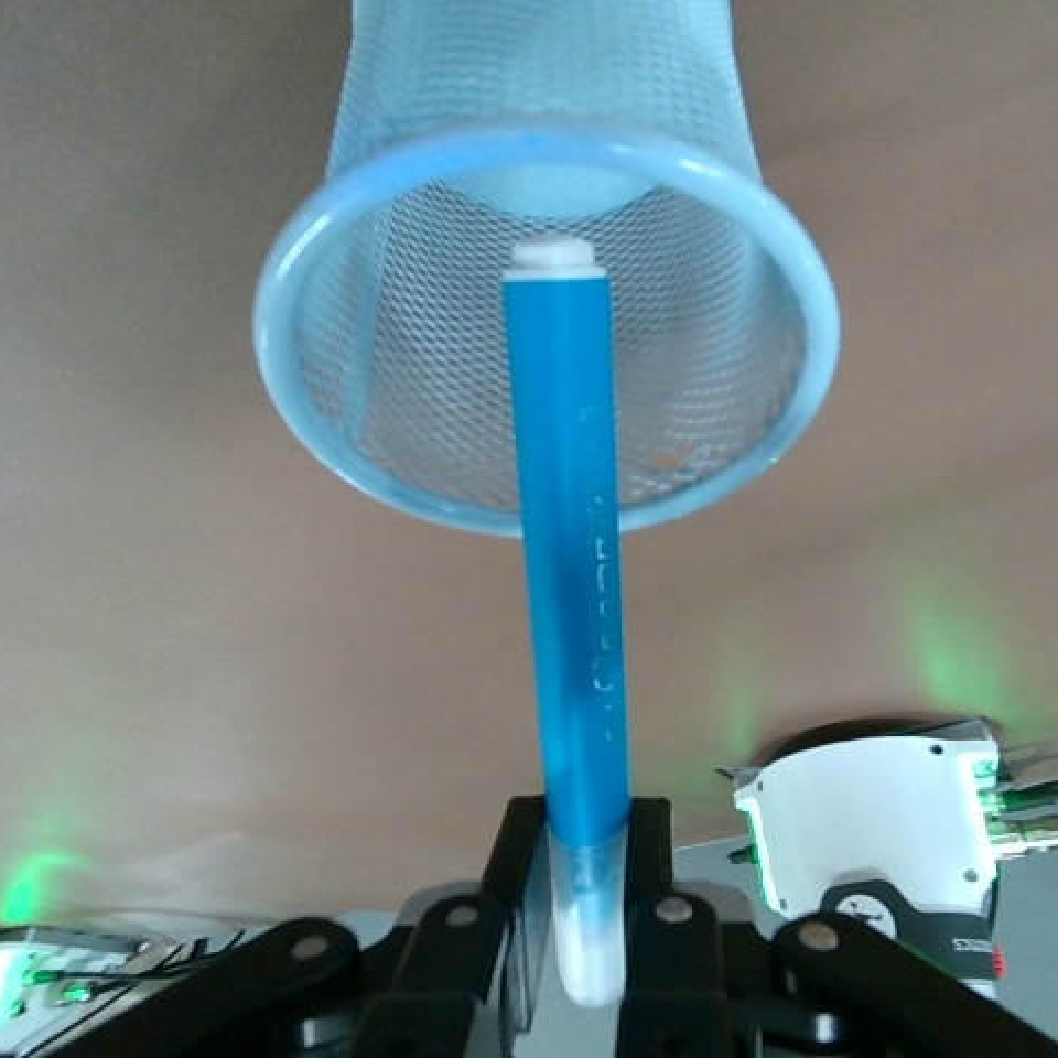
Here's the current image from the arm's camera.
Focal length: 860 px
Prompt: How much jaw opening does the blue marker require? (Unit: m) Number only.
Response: 0.015

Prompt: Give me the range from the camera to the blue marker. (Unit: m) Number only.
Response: 0.136

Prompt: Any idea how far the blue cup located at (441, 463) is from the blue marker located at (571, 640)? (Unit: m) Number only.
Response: 0.051

